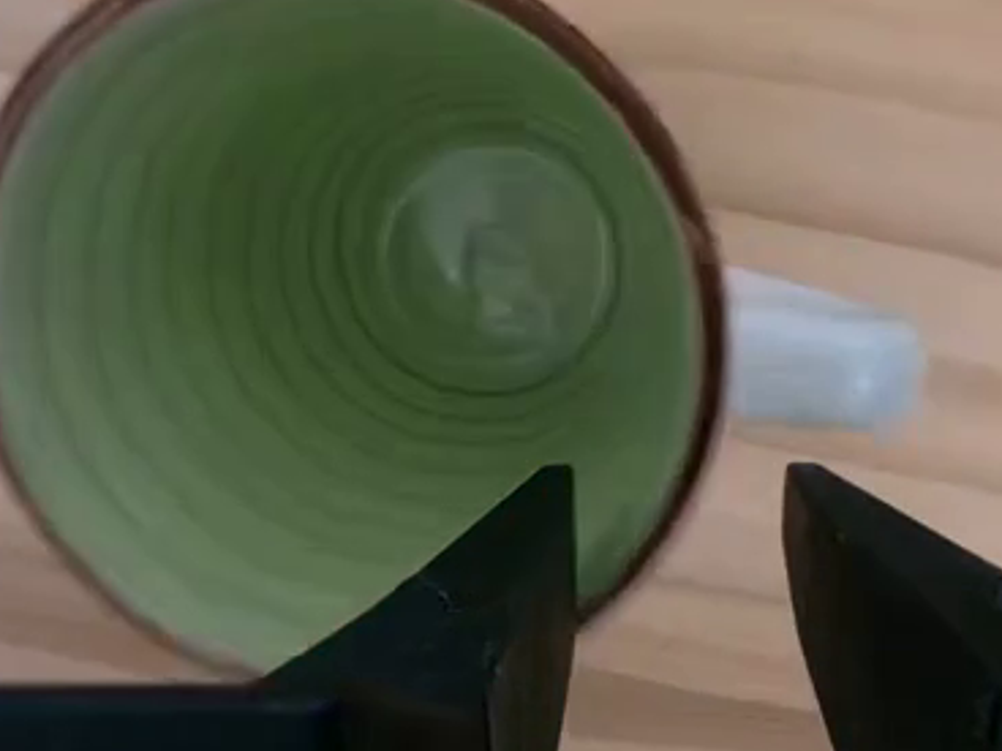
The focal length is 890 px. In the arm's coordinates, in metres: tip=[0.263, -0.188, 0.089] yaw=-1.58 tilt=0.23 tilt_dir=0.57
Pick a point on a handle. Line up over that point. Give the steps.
Handle: at (829, 360)
Going straight down, the gripper lands at: (708, 353)
Offset right in the picture ≈ 0.029 m
Offset up in the picture ≈ -0.001 m
Picture right, in the arm's axes = (cos(yaw), sin(yaw)) = (cos(-1.58), sin(-1.58)) = (-0.009, -1.000)
Picture up, in the arm's axes = (-sin(yaw), cos(yaw)) = (1.000, -0.009)
Move = offset right * picture right + offset up * picture up = 0.029 * (-0.009, -1.000) + (-0.001) * (1.000, -0.009) = (-0.001, -0.029) m
Goal = tip + move = (0.263, -0.188) + (-0.001, -0.029) = (0.262, -0.217) m
Distance to move = sqrt((-0.001)^2 + (-0.029)^2) = 0.029 m
Lined up already (within 0.02 m)? 0.029 >= 0.02, so no
